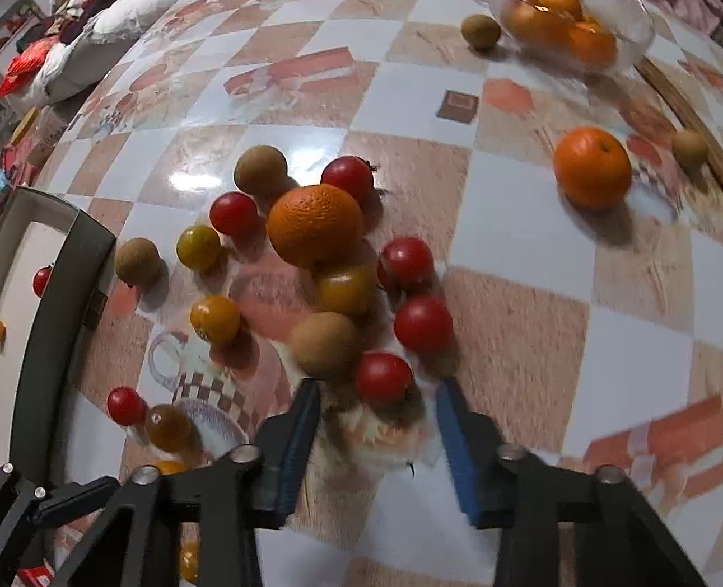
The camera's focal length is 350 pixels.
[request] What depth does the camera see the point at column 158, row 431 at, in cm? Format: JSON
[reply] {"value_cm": 12.2}
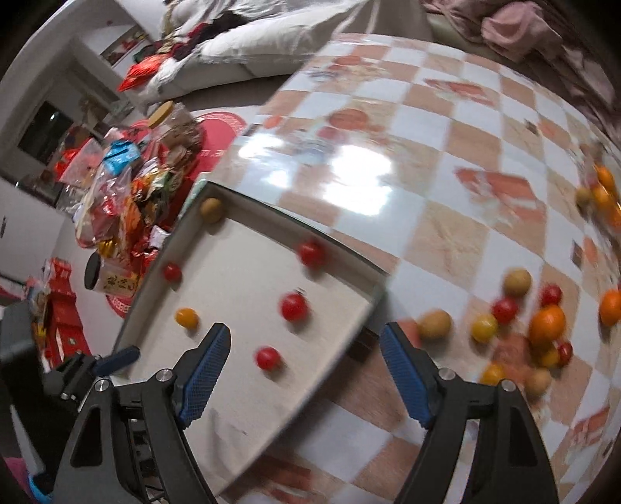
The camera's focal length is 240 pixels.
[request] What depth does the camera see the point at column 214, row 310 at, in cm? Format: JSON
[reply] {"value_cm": 21.6}
